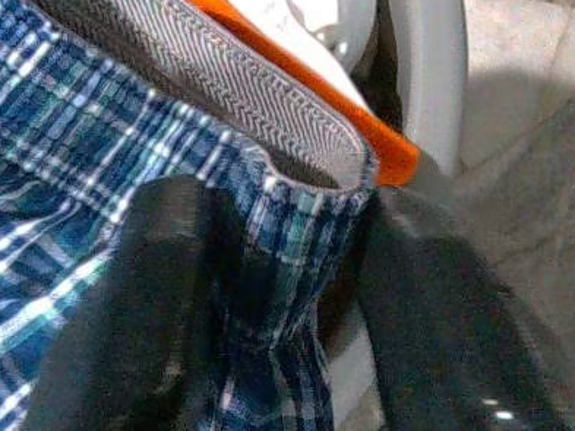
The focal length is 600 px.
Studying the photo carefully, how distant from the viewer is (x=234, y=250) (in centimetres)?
9.3

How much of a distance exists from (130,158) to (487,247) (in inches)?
26.33

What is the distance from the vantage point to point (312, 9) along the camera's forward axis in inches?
6.79

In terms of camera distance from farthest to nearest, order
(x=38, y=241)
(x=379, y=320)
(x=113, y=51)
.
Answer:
1. (x=113, y=51)
2. (x=38, y=241)
3. (x=379, y=320)

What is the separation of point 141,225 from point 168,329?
0.071ft

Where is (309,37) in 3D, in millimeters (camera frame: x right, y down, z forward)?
(6, -50, 163)

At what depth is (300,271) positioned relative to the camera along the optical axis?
92mm

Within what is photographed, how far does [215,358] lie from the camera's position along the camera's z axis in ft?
0.29

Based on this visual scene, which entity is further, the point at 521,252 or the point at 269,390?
the point at 521,252

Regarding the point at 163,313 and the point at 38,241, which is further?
the point at 38,241

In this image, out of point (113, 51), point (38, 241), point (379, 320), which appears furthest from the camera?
point (113, 51)

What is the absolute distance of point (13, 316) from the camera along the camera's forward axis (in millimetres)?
100

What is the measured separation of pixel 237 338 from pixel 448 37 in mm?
112

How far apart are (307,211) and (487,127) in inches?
28.09

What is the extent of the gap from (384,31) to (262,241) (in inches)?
4.25

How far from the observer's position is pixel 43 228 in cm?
11.6

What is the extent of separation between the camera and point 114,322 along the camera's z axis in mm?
62

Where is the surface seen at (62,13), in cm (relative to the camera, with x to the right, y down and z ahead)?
(-5.4, -4.8, 13.4)

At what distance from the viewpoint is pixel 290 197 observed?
8.5cm

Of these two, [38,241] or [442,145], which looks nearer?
[38,241]

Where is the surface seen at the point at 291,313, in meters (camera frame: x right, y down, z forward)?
(0.000, 0.016, 0.096)

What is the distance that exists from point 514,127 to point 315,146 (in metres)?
0.68

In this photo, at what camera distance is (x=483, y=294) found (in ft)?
0.23
